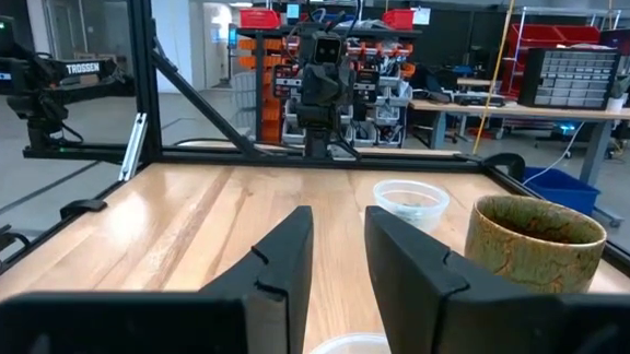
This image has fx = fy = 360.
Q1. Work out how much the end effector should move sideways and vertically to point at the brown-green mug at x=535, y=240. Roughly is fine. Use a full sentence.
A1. The end effector points straight at the brown-green mug at x=535, y=240 after shifting 17 centimetres right and 10 centimetres down.

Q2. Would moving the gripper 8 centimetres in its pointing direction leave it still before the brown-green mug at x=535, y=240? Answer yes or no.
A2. Yes

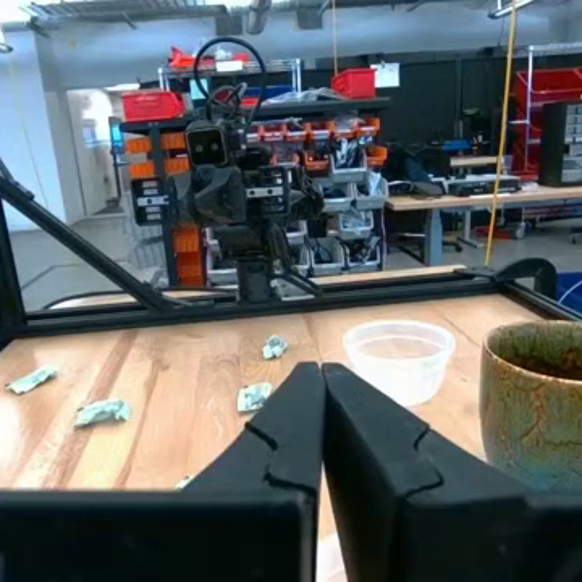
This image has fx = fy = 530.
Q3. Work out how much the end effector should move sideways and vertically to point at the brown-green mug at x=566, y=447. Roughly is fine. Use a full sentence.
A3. The end effector points straight at the brown-green mug at x=566, y=447 after shifting 16 centimetres right and 12 centimetres down.

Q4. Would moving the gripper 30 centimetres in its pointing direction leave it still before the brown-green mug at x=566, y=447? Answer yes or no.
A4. No

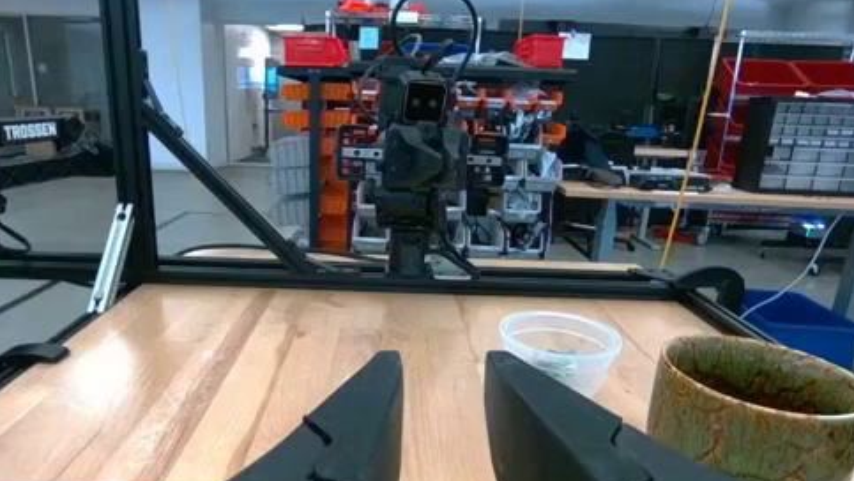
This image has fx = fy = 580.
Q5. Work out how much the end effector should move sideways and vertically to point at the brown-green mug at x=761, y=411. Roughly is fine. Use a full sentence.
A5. The end effector points straight at the brown-green mug at x=761, y=411 after shifting 17 centimetres right and 10 centimetres down.

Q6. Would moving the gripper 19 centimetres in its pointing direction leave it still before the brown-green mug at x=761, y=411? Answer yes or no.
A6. No

